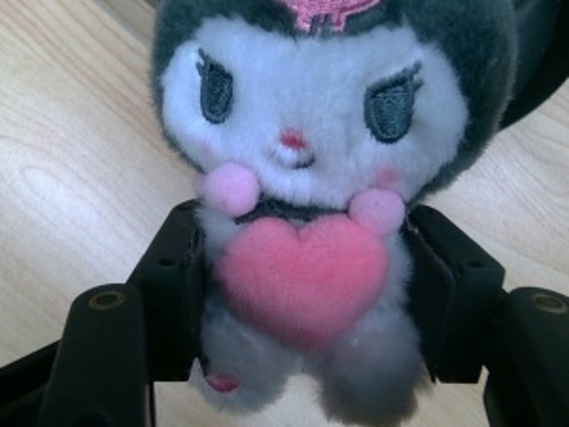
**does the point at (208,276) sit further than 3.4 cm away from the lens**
Yes

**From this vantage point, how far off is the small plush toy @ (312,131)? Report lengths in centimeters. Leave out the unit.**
6.1

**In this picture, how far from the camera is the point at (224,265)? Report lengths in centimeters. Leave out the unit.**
6.8

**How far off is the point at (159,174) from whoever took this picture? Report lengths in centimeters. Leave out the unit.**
18.4

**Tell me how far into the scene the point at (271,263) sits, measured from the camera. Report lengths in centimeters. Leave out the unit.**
6.4

